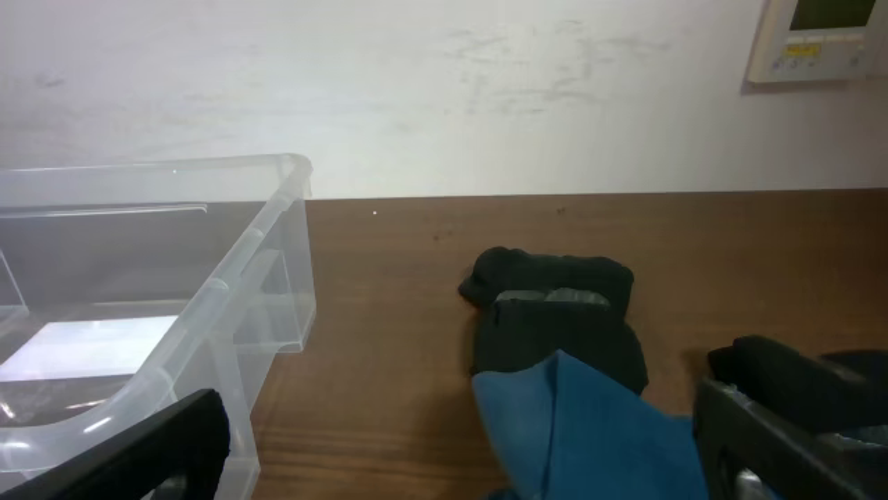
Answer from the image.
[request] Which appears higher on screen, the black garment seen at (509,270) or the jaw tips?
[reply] The black garment seen at (509,270) is higher in the picture.
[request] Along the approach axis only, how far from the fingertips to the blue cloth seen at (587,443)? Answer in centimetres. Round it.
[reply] Roughly 7 centimetres ahead of the tips.
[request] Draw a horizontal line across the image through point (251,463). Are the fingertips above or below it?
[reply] The fingertips appear above point (251,463) in the image.
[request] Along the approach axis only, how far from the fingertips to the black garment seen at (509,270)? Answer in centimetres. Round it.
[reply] Roughly 29 centimetres ahead of the tips.
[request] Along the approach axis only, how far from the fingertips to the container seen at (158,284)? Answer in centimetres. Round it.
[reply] Roughly 31 centimetres ahead of the tips.
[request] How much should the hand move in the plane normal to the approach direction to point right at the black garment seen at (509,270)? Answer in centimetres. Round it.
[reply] It's 6 centimetres to the right and 11 centimetres down in the gripper's frame.
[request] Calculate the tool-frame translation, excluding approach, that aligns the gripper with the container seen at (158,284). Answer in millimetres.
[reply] The in-plane displacement from the gripper axis to the container seen at (158,284) amounts to 276 millimetres to the left and 141 millimetres down.
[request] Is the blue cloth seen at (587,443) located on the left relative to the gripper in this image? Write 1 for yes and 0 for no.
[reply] 0
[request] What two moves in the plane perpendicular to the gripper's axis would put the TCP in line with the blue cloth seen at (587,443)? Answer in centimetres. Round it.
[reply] To line the gripper up with the blue cloth seen at (587,443) in its own frame, it should move 7 centimetres to the right and 9 centimetres down.
